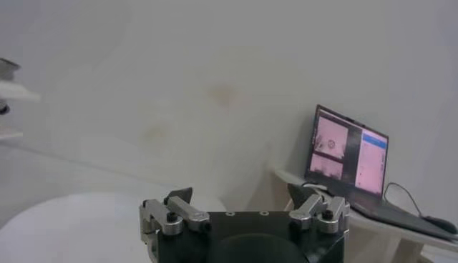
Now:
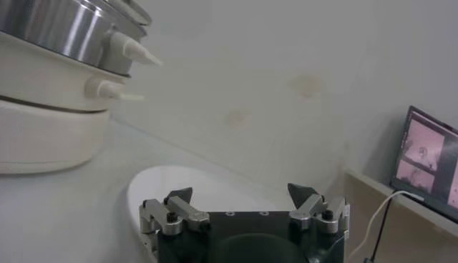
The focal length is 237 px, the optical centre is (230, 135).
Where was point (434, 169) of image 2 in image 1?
[342, 157]
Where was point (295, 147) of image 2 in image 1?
[220, 153]
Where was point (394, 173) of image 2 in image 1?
[308, 166]
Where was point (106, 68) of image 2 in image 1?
out of view
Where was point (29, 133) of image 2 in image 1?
out of view
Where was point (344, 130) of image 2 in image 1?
[264, 132]
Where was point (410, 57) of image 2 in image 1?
[313, 61]
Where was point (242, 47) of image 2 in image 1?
[154, 63]
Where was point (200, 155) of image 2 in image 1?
[124, 173]
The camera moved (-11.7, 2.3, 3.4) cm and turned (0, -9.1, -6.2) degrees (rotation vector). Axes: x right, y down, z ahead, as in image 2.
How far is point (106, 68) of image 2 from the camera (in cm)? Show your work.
Match in image 1: out of view, so can't triangulate
Depth ≈ 29.0 cm
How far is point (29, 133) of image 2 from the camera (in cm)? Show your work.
Match in image 1: out of view, so can't triangulate
Depth ≈ 25.5 cm
